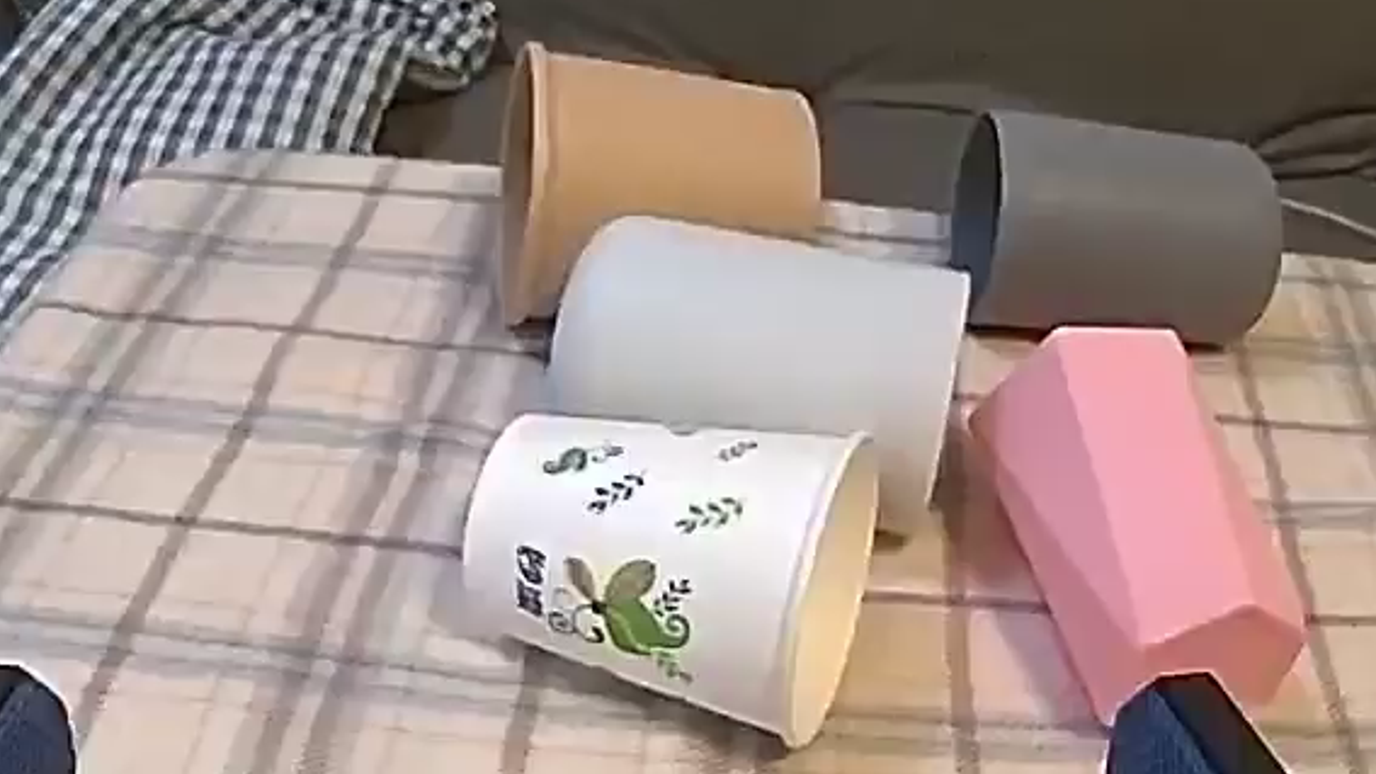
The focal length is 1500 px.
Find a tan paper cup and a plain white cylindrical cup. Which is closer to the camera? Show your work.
Tan paper cup: pixel (656, 163), depth ≈ 42.9 cm
Plain white cylindrical cup: pixel (765, 350), depth ≈ 36.6 cm
Depths: 36.6 < 42.9
Answer: plain white cylindrical cup
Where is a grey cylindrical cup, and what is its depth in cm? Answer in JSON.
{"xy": [1122, 224], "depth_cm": 44.6}
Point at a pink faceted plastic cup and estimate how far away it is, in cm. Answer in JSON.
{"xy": [1134, 520], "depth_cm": 32.9}
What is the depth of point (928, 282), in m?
0.38
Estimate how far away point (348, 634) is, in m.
0.35
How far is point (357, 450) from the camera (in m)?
0.41
